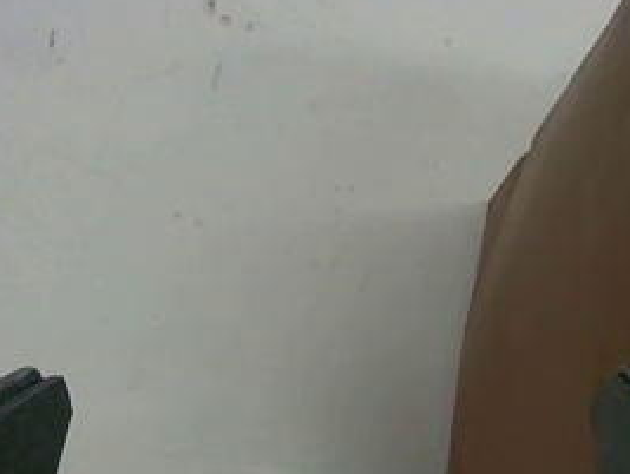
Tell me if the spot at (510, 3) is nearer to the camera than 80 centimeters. Yes.
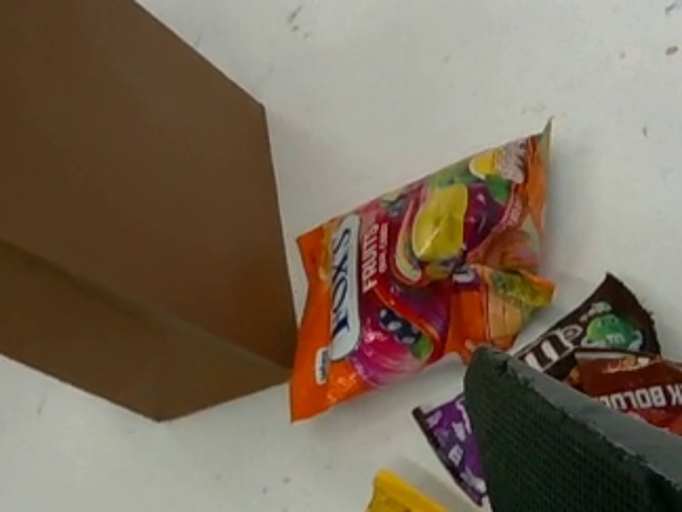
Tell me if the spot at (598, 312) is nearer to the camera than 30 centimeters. No.
